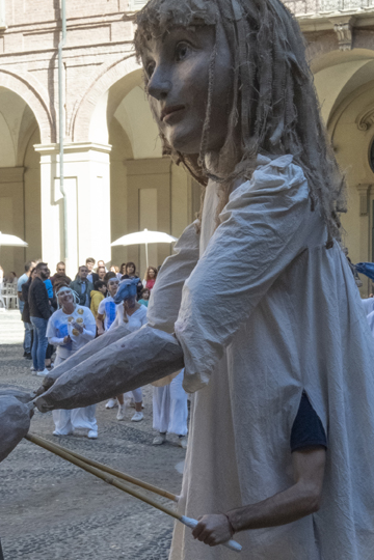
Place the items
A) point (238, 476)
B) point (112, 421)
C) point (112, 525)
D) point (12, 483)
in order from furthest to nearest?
point (112, 421) > point (12, 483) > point (112, 525) > point (238, 476)

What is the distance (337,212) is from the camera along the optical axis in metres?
2.43

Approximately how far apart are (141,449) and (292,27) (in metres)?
7.32

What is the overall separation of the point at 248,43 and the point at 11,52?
77.4ft

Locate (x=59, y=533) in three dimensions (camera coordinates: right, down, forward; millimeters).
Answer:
(-755, 1504, 5989)

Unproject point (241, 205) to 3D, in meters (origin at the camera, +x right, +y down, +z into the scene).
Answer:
(0.11, -0.15, 2.16)

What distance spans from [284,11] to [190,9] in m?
0.24

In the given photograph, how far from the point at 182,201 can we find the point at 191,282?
28.3 metres

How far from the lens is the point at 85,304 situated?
18.5 m

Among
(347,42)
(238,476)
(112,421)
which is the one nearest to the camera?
(238,476)

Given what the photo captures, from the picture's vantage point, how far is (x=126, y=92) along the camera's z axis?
81.6 feet

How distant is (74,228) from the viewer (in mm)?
24469

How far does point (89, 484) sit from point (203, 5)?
585 centimetres

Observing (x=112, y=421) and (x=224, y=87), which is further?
(x=112, y=421)

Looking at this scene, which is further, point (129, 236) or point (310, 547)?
point (129, 236)

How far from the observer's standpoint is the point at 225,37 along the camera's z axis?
230cm

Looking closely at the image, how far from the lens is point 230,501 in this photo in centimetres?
243

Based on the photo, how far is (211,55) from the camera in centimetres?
231

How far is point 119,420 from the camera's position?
37.8ft

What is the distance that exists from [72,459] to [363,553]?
0.79 m

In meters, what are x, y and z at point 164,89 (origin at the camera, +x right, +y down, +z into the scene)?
(-0.05, -0.42, 2.35)

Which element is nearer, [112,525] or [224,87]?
[224,87]

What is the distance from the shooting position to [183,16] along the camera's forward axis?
2288mm
